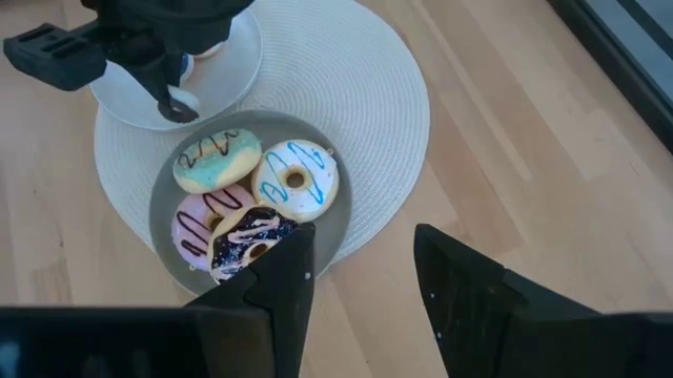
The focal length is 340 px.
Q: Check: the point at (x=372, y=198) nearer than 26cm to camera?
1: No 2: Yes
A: 1
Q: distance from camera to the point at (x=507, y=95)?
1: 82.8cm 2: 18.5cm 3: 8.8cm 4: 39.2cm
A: 4
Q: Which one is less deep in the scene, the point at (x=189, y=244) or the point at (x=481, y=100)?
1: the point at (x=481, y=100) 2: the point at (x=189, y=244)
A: 2
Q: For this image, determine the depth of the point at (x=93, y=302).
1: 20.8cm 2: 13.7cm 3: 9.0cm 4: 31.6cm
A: 4
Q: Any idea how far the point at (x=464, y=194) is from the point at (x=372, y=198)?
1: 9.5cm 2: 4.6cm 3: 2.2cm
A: 1
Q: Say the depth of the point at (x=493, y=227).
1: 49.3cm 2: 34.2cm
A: 2
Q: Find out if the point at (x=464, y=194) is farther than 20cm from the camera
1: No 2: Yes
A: 2
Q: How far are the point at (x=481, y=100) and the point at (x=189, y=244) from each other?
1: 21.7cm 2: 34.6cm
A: 2
